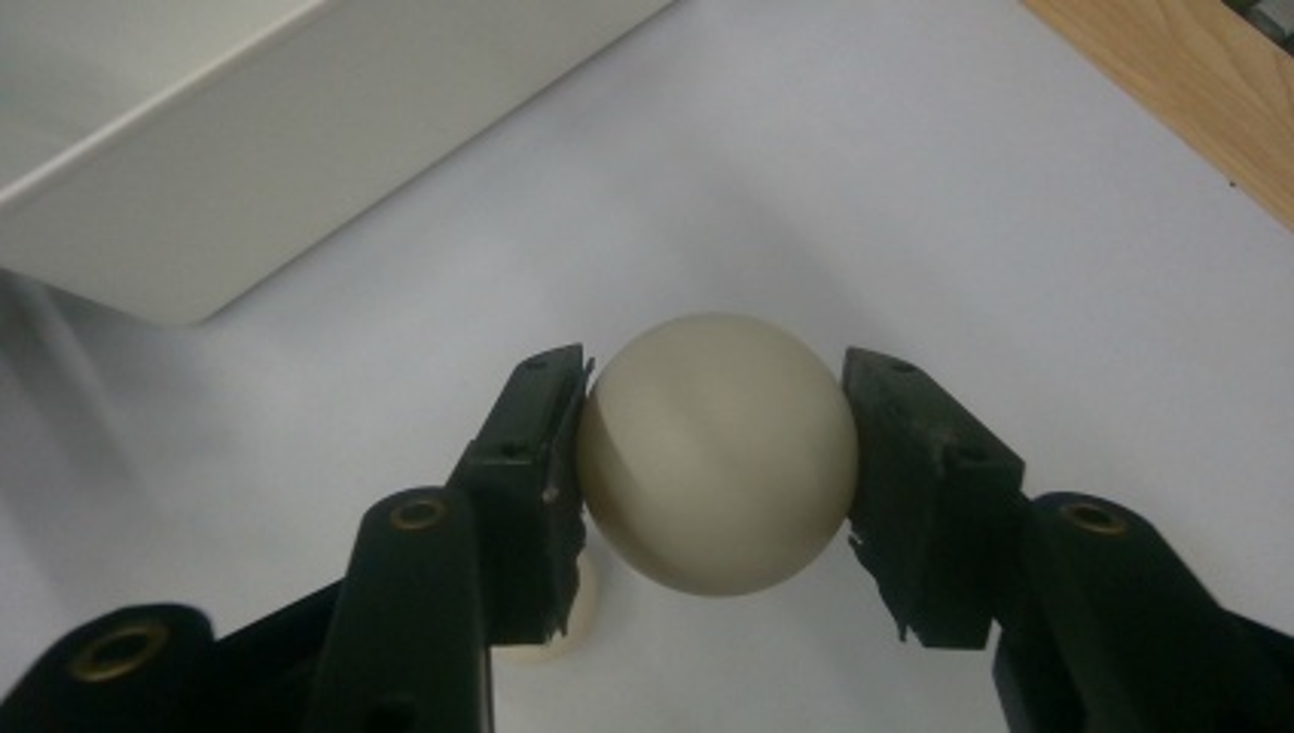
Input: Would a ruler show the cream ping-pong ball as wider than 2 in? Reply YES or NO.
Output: NO
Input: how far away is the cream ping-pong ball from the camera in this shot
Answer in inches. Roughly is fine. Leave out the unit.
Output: 3
